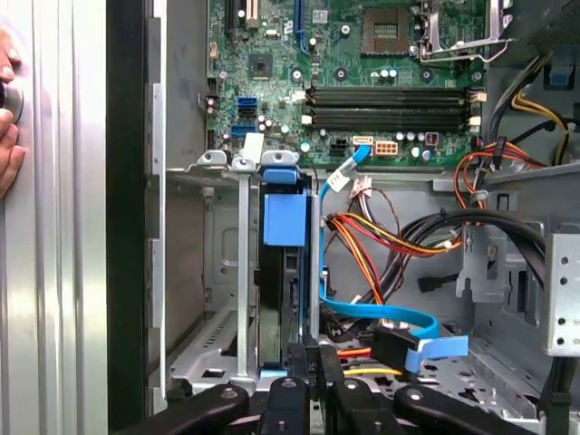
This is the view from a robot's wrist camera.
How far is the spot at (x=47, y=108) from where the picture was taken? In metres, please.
The depth is 0.350 metres.
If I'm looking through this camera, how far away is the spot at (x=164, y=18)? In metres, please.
Close to 0.174 metres.
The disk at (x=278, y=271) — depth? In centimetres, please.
That's 19.0 centimetres.
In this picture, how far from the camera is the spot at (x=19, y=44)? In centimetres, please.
It's 34.7 centimetres away.
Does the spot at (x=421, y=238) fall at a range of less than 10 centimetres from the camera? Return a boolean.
false
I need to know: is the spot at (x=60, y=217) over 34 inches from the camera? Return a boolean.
false
